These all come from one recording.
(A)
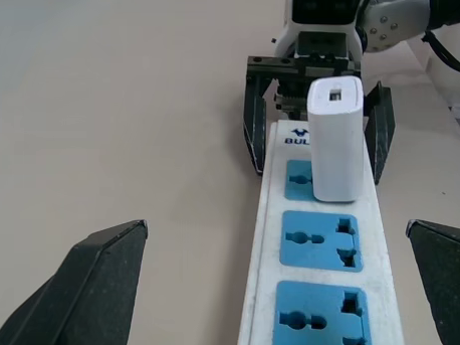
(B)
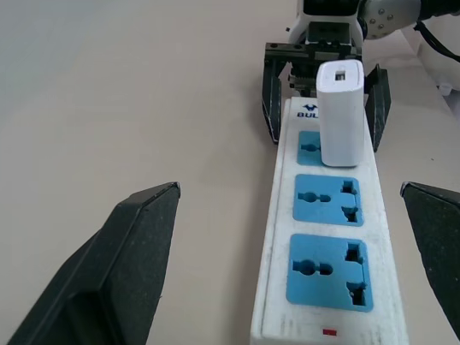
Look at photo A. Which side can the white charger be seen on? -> Right.
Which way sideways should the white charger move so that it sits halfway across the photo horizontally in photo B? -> Left.
